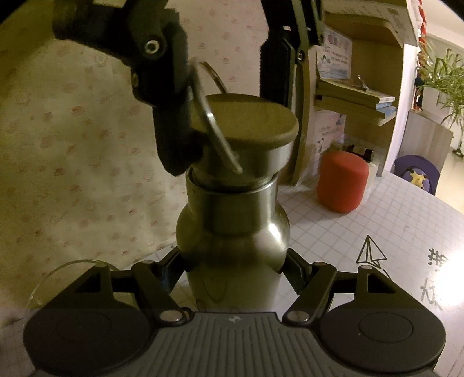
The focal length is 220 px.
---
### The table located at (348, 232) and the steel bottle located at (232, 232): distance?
In the real scene, the table located at (348, 232) and the steel bottle located at (232, 232) are separated by 0.255 metres, point to point.

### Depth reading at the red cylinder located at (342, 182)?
The distance from the camera to the red cylinder located at (342, 182) is 0.291 metres.

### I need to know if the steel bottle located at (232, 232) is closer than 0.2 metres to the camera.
Yes

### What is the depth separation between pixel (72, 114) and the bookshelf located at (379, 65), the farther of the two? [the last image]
The depth of the bookshelf located at (379, 65) exceeds that of pixel (72, 114) by 0.172 metres.

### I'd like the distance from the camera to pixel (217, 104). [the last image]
Measured from the camera, pixel (217, 104) is 0.096 metres away.

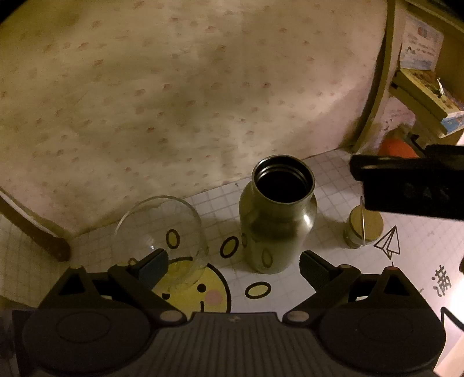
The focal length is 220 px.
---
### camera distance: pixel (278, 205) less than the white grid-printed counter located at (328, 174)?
Yes

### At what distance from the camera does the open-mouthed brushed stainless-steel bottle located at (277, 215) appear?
The distance from the camera to the open-mouthed brushed stainless-steel bottle located at (277, 215) is 0.163 metres.

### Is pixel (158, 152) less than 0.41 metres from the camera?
Yes

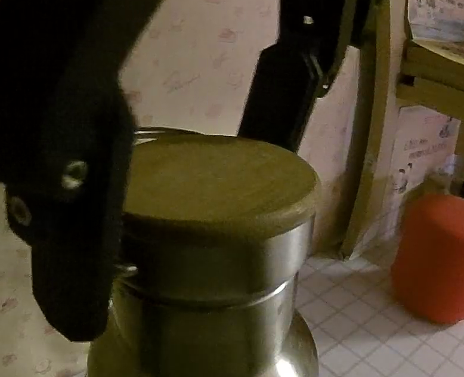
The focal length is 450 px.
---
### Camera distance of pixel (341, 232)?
Measured from the camera, pixel (341, 232) is 0.409 metres away.

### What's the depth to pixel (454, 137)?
The photo places pixel (454, 137) at a depth of 0.443 metres.

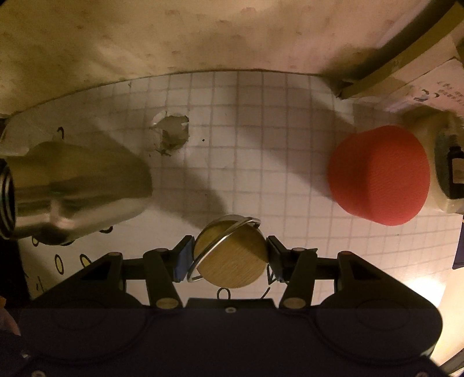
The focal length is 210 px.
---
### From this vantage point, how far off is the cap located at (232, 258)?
Relative to the camera, the cap located at (232, 258) sits at a depth of 0.130 metres.

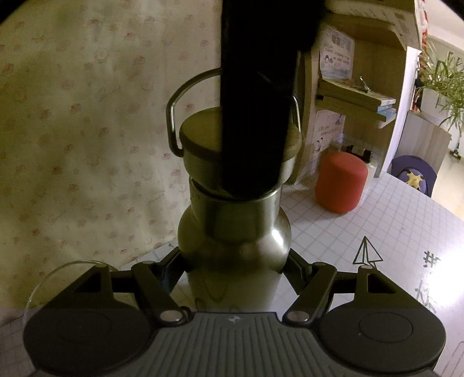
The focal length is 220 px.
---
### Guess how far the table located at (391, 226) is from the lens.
The z-distance from the camera to the table located at (391, 226) is 0.298 metres.

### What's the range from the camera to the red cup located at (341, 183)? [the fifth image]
The red cup located at (341, 183) lies at roughly 0.293 metres from the camera.

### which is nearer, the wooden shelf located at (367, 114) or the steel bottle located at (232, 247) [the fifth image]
Of the wooden shelf located at (367, 114) and the steel bottle located at (232, 247), nearest the camera position is the steel bottle.

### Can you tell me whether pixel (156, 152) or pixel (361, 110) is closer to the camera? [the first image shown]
Looking at pixel (156, 152) and pixel (361, 110), what sits nearer the lens is pixel (156, 152).

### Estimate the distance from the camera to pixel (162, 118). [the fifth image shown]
The estimated depth of pixel (162, 118) from the camera is 0.191 metres.

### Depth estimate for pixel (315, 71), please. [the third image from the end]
From the lens, pixel (315, 71) is about 0.119 metres away.

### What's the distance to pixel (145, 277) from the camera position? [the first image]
From the lens, pixel (145, 277) is about 0.083 metres away.

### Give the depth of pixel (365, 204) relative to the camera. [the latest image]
The depth of pixel (365, 204) is 0.344 metres.

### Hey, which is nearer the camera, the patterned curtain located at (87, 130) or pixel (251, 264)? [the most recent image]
Out of the patterned curtain located at (87, 130) and pixel (251, 264), closest to the camera is pixel (251, 264).

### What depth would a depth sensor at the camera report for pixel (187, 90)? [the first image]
The camera is separated from pixel (187, 90) by 0.064 metres.

